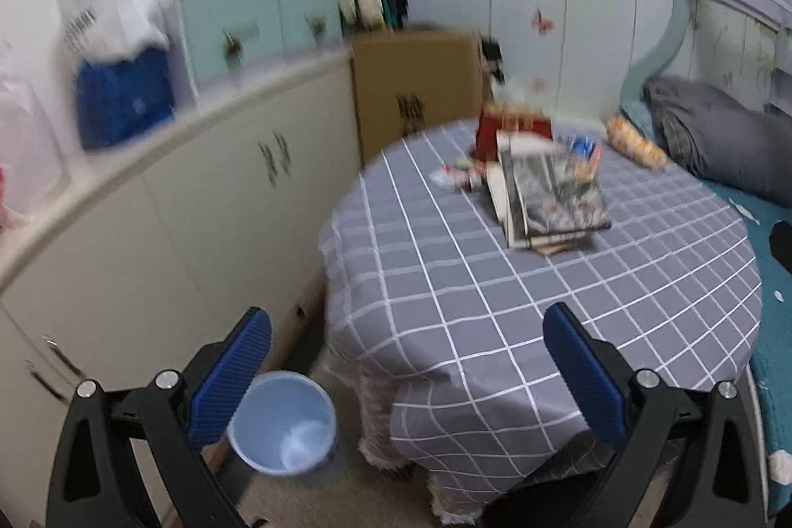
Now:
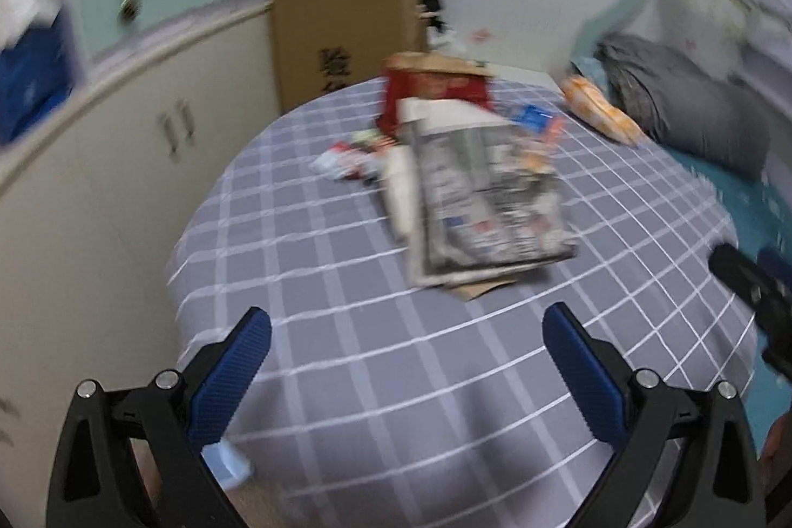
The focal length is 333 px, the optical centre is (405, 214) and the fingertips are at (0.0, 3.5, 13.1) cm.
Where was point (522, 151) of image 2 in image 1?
[575, 167]
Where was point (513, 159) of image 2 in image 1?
[570, 171]
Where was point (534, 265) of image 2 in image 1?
[585, 233]
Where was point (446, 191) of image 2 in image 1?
[528, 190]
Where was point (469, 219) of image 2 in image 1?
[544, 205]
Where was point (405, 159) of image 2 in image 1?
[501, 171]
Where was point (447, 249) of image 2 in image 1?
[532, 222]
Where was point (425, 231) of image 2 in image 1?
[517, 213]
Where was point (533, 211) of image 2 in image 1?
[583, 201]
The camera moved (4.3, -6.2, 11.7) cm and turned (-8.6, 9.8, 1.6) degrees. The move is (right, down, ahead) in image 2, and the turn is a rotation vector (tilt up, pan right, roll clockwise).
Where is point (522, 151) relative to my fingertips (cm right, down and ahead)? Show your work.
Match in image 1: (575, 167)
Lens distortion: too large to triangulate
Depth ≈ 22.6 cm
Right of the camera ≈ 8.4 cm
Down from the camera ≈ -4.5 cm
From the fingertips = (right, down, depth) - fingertips = (8.4, -4.5, 22.6) - (0.0, 3.5, 13.1) = (8.4, -8.0, 9.5) cm
Between the fingers? no
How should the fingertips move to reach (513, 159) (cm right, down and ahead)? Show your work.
Match in image 1: (570, 171)
Lens distortion: too large to triangulate
Depth ≈ 22.4 cm
Right of the camera ≈ 7.7 cm
Down from the camera ≈ -3.9 cm
From the fingertips = (right, down, depth) - fingertips = (7.7, -3.9, 22.4) - (0.0, 3.5, 13.1) = (7.7, -7.4, 9.3) cm
Between the fingers? no
